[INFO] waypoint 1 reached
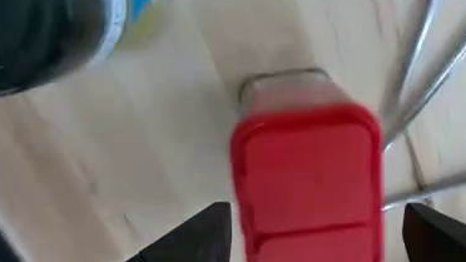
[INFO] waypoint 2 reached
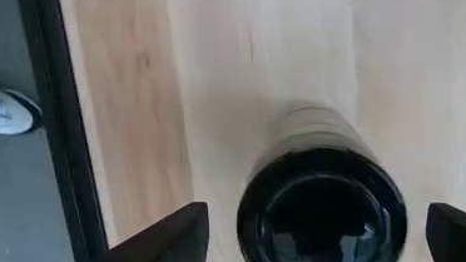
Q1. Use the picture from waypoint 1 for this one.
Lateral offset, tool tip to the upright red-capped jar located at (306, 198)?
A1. Looks like 0.1 inches left.

